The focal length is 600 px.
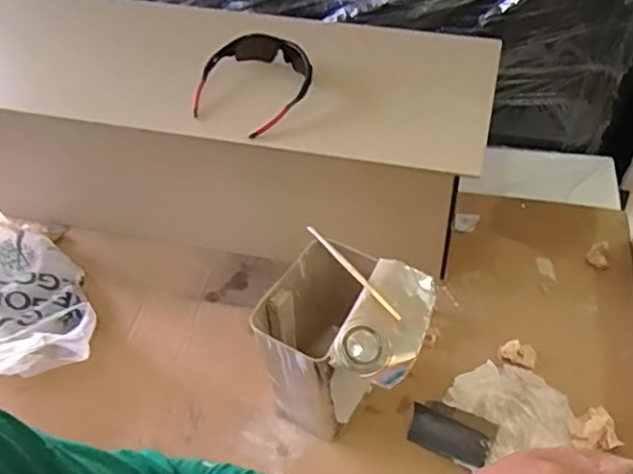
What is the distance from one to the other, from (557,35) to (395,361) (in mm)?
655

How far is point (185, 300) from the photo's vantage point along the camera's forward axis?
3.363 feet

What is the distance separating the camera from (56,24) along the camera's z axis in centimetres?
121.8

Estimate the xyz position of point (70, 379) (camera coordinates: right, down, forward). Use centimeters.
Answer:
(-36.4, 21.7, 90.2)

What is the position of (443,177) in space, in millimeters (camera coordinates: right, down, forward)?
(171, -77, 796)

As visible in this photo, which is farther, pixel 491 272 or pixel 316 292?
pixel 491 272

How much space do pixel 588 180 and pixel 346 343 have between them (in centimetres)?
73.3

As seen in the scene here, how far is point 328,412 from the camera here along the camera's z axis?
2.508 feet

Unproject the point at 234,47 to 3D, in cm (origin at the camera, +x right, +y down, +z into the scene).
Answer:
(-11.4, -27.1, 92.8)

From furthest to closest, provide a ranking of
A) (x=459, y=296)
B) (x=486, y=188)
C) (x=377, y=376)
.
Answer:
(x=486, y=188) > (x=459, y=296) > (x=377, y=376)

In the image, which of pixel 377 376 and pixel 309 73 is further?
pixel 309 73

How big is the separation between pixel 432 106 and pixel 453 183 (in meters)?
0.10

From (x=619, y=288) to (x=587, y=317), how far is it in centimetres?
8.2

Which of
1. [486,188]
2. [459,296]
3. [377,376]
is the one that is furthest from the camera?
[486,188]

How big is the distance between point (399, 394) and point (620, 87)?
2.247ft

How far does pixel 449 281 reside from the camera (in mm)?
1009

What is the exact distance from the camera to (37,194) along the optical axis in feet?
3.69

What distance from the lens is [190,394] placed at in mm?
905

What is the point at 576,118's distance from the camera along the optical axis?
45.39 inches

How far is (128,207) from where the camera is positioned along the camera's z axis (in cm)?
108.0

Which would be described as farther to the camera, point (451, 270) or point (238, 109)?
point (451, 270)

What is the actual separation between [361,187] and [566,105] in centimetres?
54.3

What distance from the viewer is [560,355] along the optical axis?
928 mm
